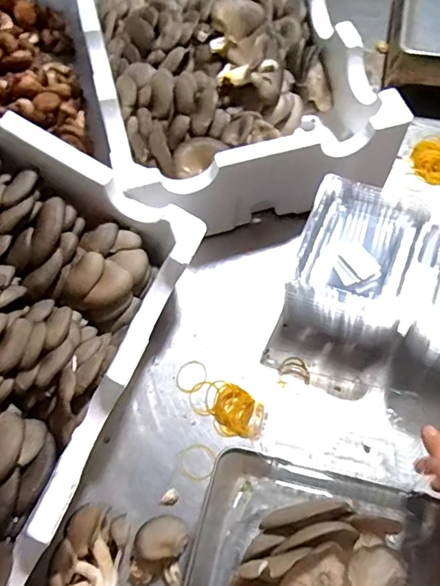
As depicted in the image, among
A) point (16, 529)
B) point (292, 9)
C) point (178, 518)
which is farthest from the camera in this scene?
point (292, 9)

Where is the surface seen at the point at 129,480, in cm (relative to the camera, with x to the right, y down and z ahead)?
(-11.5, 23.8, 65.7)

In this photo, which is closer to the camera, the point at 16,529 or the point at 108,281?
the point at 16,529

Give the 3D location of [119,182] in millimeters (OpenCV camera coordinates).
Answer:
(-134, -146, 674)

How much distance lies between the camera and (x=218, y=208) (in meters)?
0.749

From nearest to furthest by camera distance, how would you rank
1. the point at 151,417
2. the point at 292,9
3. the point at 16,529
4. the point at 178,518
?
the point at 16,529
the point at 178,518
the point at 151,417
the point at 292,9

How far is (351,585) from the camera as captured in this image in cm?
45.8

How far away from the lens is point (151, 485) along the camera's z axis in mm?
653

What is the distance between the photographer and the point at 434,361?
2.146ft

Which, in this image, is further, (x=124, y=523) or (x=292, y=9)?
(x=292, y=9)

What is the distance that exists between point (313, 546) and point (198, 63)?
0.743 meters

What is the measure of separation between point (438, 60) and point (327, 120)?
0.698 ft

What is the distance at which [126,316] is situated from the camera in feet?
2.143

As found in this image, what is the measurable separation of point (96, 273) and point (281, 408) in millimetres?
302

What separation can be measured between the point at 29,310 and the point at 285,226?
1.390ft

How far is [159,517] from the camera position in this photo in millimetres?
626

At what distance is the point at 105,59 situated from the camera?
835 millimetres

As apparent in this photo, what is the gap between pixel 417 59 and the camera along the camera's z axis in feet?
2.871

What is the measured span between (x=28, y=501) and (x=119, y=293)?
25.2cm

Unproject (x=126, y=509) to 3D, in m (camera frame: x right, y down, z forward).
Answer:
(-0.115, 0.267, 0.640)

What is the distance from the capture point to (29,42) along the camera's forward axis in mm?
1004

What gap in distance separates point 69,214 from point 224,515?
0.401 metres
